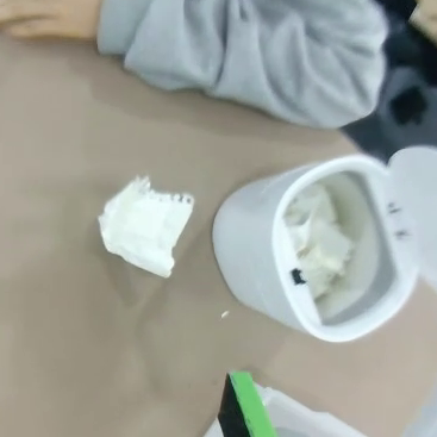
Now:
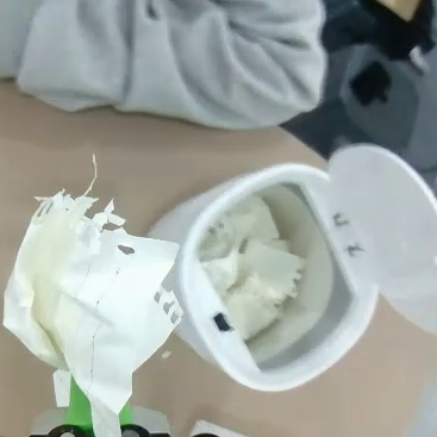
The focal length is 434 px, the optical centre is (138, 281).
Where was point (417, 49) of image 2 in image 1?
out of view
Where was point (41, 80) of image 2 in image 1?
[148, 58]
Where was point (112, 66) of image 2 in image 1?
[211, 56]
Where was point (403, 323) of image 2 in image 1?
[426, 318]
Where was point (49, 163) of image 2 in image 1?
[141, 133]
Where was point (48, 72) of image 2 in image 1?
[156, 52]
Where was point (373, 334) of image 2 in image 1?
[400, 324]
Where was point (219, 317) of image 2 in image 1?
[295, 272]
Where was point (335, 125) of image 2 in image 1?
[371, 141]
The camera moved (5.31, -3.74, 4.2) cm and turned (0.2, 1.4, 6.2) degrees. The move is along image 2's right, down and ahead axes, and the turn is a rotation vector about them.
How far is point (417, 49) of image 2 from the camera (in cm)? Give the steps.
In image 1: out of view, so can't triangulate
Depth by eye ≈ 89.1 cm
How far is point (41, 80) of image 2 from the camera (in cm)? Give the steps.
In image 1: (148, 58)
Lens distortion: too large to triangulate
Depth by eye ≈ 29.9 cm
